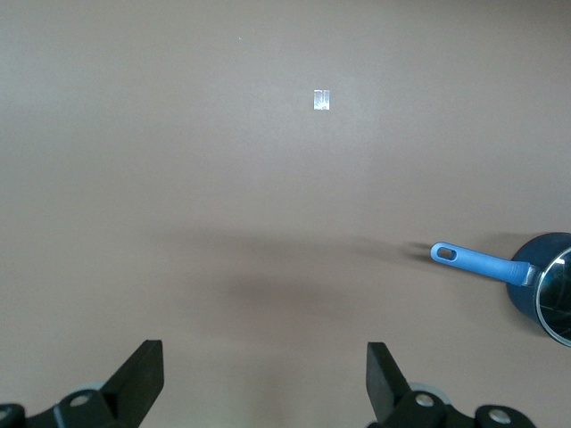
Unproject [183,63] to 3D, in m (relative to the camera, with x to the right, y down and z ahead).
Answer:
(-0.167, -0.245, 0.546)

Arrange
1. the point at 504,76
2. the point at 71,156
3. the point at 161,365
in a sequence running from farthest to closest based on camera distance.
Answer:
the point at 71,156 > the point at 504,76 > the point at 161,365

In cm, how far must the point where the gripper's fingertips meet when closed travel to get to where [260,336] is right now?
48.0

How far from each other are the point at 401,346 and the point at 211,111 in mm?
518

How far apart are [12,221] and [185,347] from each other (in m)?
0.37

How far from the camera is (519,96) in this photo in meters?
0.54

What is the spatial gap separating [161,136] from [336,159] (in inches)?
11.38

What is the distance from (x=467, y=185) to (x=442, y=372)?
0.34m

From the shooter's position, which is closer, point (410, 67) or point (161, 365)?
point (161, 365)

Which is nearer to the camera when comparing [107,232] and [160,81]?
[160,81]

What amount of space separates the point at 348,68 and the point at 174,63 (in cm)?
27.6

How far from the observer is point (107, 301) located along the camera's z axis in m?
0.62

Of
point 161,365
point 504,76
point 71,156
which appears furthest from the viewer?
point 71,156

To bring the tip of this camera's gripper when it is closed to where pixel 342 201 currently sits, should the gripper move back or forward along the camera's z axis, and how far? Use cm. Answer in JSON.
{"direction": "forward", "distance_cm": 41.0}

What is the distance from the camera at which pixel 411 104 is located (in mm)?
546

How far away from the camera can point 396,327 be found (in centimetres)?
60.6

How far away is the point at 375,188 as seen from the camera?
569 millimetres

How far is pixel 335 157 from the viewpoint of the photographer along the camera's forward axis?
563 millimetres

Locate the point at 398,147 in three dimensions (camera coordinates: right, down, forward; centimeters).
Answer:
(17.8, -11.4, 55.7)

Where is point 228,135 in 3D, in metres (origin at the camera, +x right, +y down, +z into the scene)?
(-0.097, -0.133, 0.563)

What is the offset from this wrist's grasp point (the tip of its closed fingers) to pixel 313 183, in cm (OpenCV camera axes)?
(5.2, -11.9, 40.6)

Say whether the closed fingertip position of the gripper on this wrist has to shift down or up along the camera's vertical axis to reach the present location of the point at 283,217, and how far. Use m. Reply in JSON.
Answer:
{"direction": "up", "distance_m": 0.064}

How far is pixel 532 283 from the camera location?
20.15 inches

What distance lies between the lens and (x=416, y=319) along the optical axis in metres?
0.60

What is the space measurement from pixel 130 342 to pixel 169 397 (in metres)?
0.13

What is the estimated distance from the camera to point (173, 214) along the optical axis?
587mm

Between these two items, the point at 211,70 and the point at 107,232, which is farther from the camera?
the point at 107,232
